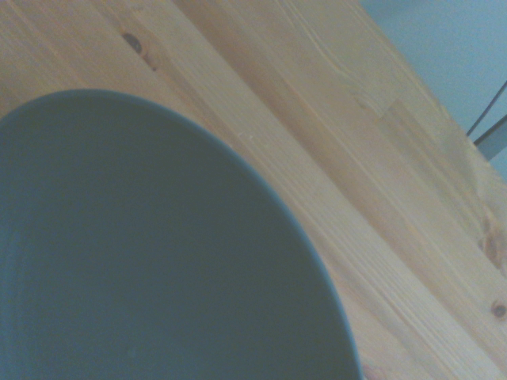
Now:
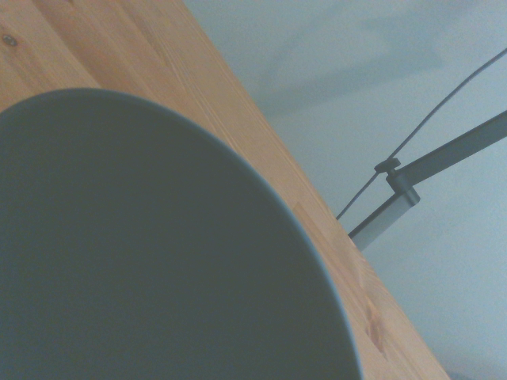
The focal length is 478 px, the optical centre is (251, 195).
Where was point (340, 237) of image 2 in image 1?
[455, 139]
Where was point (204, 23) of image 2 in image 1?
out of view
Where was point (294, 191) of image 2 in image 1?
[393, 87]
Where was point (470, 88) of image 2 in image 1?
out of view
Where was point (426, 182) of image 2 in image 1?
out of view
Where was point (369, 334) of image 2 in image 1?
[483, 247]
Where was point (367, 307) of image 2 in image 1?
[484, 218]
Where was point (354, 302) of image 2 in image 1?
[466, 211]
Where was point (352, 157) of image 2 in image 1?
[502, 49]
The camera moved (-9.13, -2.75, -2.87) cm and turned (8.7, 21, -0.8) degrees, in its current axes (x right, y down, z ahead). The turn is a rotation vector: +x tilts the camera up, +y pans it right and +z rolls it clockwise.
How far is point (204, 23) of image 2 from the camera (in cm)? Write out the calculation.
In image 1: out of view, so can't triangulate
Estimated depth ~ 83.9 cm
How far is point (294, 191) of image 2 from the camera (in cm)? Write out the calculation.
In image 1: (393, 87)
Lens distortion: small
With the camera's turn undone = (393, 87) rotated by (-8.7, -21, 0.8) degrees = (213, 165)
Parallax in x = 213 - 294 = -81 px
Pixels from centre = 213 - 251 = -38 px
Depth = (focal length * move right - pixels from centre * move ahead) / parallax = (478 * (-9.13) - (-38) * (-2.87)) / (-81) = (-4364.14 - 109.06) / (-81) = -4473.2 / (-81) = 55.2 cm
